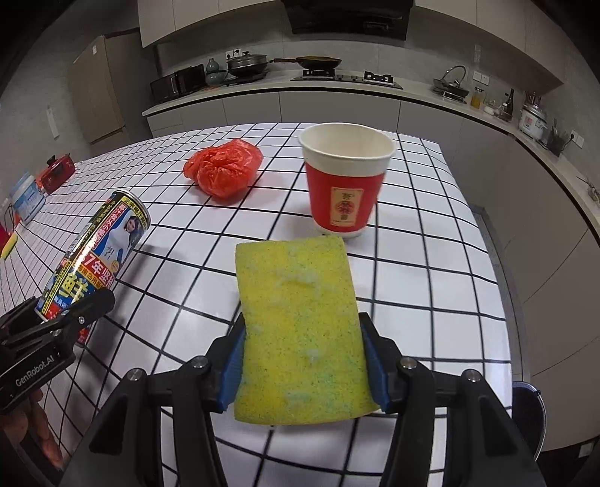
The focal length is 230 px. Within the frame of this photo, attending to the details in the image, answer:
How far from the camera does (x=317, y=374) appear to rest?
3.54 inches

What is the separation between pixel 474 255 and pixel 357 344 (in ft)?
0.545

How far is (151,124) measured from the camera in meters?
1.483

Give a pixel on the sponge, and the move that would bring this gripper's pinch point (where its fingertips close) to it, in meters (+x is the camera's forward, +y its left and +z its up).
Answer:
[300, 330], offset (-0.027, 0.002, 0.004)

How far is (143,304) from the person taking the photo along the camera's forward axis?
6.23 inches

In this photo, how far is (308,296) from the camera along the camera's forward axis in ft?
0.365

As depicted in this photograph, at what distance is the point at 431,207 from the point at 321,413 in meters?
0.227

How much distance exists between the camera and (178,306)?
0.157 m

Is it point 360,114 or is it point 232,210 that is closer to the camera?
point 232,210

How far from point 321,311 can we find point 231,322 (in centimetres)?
7.4

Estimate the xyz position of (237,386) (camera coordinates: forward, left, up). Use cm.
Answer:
(8.3, 2.7, -5.3)

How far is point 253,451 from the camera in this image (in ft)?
0.310

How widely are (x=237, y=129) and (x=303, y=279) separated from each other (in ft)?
1.321

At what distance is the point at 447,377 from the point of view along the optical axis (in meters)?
0.067

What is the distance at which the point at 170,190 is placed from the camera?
26.8 centimetres

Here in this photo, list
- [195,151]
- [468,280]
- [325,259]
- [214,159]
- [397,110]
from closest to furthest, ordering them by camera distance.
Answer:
[325,259] → [468,280] → [214,159] → [195,151] → [397,110]

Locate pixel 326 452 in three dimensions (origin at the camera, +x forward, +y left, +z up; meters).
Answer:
(0.094, -0.013, -0.107)

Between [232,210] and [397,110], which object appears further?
[397,110]
